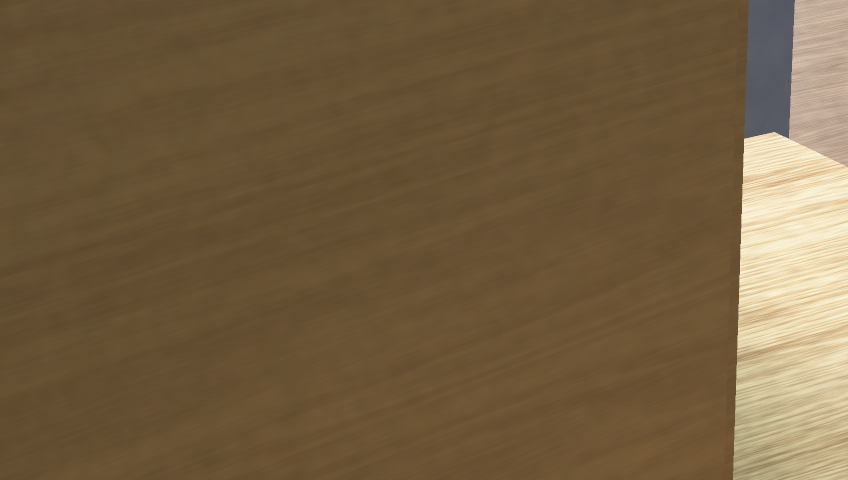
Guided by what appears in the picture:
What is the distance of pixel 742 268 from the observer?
814 mm

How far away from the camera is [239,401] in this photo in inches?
16.66

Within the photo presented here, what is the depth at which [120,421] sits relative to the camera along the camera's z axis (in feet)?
1.327

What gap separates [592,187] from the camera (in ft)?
1.553

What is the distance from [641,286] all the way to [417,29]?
4.37 inches

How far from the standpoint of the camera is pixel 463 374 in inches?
18.29

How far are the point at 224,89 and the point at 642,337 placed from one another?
15.8 cm

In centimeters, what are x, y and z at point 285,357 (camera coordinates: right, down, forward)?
(-3.2, 2.7, 42.8)

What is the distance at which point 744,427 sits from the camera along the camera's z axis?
0.683 metres

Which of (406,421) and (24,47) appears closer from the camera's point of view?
(24,47)

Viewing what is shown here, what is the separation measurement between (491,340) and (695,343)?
7.6cm

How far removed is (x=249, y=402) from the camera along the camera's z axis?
0.425 meters

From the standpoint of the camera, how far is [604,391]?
0.499 m

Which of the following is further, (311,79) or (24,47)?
(311,79)

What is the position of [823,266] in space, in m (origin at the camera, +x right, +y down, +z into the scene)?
(0.173, 0.012, 0.813)

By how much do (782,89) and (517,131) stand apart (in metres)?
1.569

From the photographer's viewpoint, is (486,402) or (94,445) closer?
(94,445)

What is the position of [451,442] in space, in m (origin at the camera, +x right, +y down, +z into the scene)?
(0.007, 0.051, 0.469)

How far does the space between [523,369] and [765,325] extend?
305 mm

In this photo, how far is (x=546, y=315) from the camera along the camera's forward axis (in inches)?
18.77

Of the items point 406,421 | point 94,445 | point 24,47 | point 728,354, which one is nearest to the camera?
point 24,47

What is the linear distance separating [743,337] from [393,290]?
0.339m

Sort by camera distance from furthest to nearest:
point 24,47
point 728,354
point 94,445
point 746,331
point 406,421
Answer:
1. point 746,331
2. point 728,354
3. point 406,421
4. point 94,445
5. point 24,47
